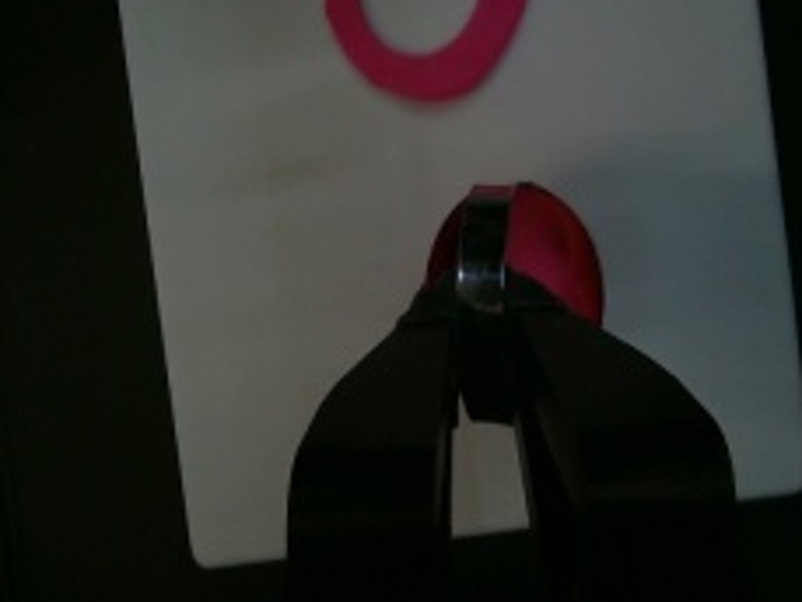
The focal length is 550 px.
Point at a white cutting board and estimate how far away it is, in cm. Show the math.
Location: (295, 204)
Edge pixels: (144, 178), (766, 100)
Span in pixels = √((766 − 144)² + (178 − 100)²) = 627 px
Actual span ≈ 24.8 cm
Depth = focal length × actual span ÷ span in pixels = 550 × 24.8 ÷ 627 = 21.8 cm
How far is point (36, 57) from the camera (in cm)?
24.0
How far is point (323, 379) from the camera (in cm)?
22.5
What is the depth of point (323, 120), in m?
0.22
